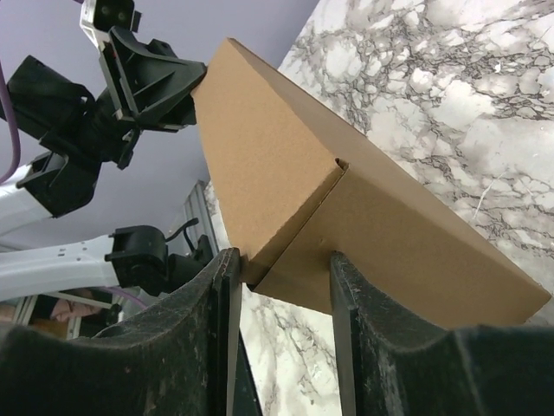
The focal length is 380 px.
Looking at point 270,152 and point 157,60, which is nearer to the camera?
point 270,152

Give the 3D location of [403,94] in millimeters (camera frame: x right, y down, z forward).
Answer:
(135, -120, 391)

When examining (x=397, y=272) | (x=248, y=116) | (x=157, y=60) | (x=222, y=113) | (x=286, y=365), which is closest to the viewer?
(x=397, y=272)

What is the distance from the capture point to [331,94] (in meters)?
0.517

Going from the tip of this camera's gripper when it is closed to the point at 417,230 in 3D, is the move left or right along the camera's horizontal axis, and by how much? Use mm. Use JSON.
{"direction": "right", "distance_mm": 51}

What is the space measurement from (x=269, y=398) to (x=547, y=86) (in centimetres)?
37.9

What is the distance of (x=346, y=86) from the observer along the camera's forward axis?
0.490 meters

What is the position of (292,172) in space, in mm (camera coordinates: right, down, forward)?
(6, -13, 145)

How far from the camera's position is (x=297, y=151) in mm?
150

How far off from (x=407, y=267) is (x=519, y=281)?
78 millimetres

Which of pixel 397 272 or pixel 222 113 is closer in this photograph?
pixel 397 272

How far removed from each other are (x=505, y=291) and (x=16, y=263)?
1.888ft

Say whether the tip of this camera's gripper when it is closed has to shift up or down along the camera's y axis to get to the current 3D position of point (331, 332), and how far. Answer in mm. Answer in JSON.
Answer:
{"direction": "down", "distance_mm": 99}

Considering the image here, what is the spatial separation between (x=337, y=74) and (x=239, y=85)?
12.59 inches

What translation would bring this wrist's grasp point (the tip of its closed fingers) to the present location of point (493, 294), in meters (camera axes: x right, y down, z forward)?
(0.106, 0.024, 0.035)

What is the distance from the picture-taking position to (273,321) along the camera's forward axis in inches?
17.08

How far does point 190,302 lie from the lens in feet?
0.302

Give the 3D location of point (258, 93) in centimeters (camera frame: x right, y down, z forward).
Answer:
(-1.0, -6.4, 21.1)

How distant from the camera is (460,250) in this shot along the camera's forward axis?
0.159m

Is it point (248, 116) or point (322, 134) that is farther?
point (248, 116)

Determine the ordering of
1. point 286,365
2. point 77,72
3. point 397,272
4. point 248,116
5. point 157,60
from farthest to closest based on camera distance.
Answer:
point 77,72, point 286,365, point 157,60, point 248,116, point 397,272

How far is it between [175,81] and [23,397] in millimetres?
347

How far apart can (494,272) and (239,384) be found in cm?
35.7

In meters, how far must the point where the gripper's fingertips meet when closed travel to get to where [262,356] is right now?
0.318

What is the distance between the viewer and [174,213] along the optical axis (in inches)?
34.49

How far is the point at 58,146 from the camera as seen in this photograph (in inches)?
16.67

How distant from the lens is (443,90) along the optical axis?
1.137 ft
